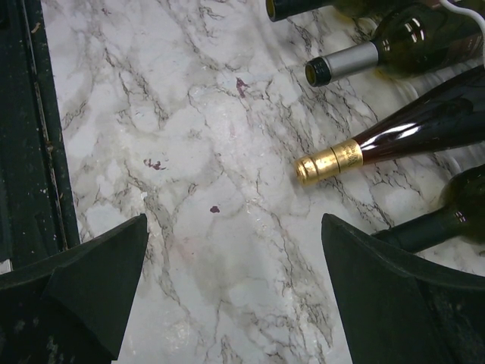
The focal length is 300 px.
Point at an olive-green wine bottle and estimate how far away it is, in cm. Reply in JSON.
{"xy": [460, 218], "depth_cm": 25.3}
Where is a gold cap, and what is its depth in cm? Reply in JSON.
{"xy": [320, 166], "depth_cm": 28.7}
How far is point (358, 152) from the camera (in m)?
0.286
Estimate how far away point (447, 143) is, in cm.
28.3
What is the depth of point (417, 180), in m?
0.321
